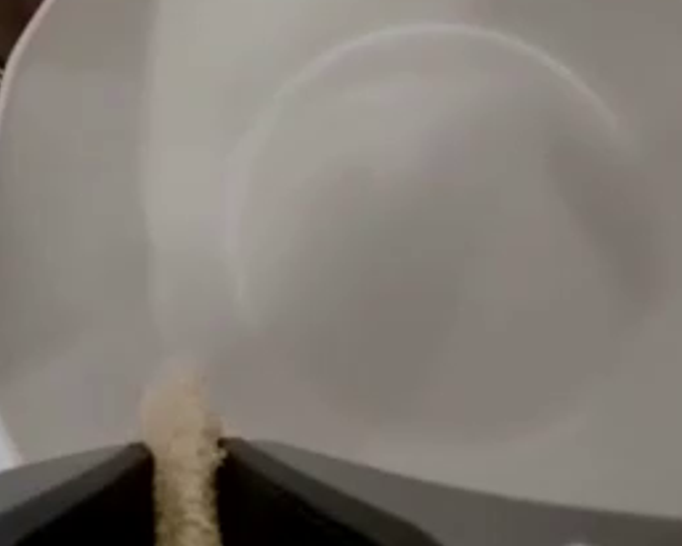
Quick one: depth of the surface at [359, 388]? Its depth is about 0.172 m.
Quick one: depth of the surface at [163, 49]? Its depth is about 0.138 m.
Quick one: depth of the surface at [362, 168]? Its depth is about 0.176 m.
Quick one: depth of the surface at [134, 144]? Its depth is about 0.142 m.
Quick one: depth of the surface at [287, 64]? Its depth is about 0.170 m.
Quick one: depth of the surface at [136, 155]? Its depth is about 0.144 m.
